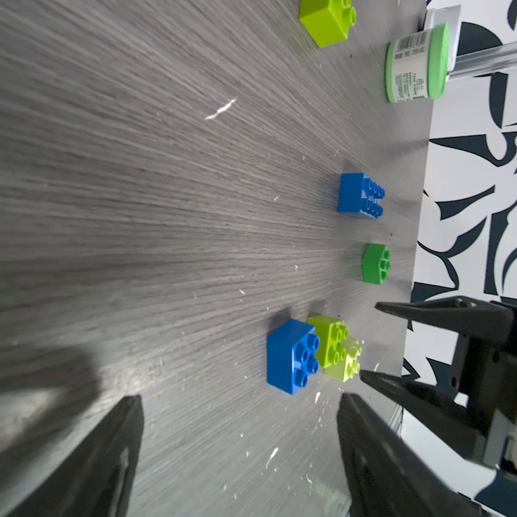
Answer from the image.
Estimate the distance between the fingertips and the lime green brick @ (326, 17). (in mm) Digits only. 200
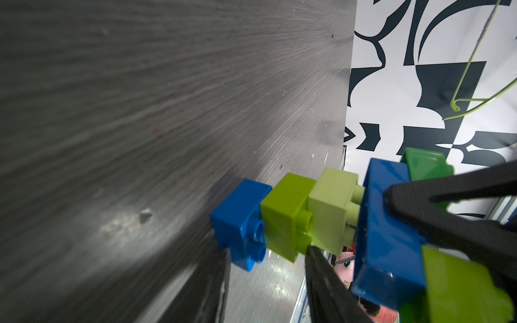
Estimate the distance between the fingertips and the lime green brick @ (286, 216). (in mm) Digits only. 34
